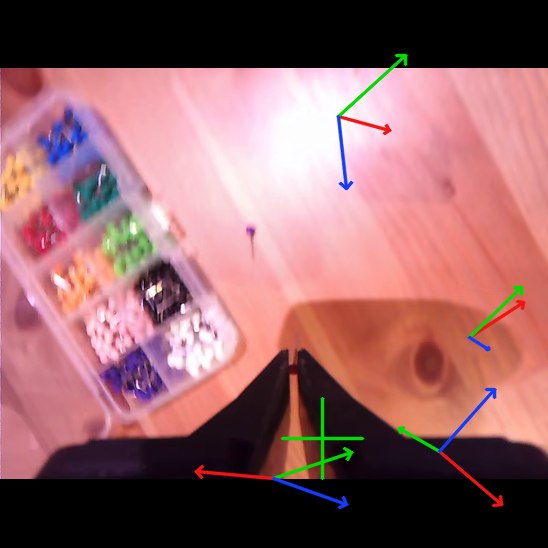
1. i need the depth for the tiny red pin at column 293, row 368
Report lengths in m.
About 0.125 meters
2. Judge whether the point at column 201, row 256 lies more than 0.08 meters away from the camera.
Yes
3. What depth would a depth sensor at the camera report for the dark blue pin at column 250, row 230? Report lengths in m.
About 0.162 meters
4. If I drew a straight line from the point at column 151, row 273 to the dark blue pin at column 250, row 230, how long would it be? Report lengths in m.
About 0.045 meters
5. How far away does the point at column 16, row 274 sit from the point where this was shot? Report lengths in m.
About 0.184 meters
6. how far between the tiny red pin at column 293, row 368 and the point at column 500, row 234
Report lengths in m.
About 0.092 meters
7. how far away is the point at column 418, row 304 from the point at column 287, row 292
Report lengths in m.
About 0.053 meters
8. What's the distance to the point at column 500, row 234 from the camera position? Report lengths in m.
About 0.145 meters
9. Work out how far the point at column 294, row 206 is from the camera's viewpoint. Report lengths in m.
About 0.157 meters
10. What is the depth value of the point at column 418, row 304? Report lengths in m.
About 0.154 meters
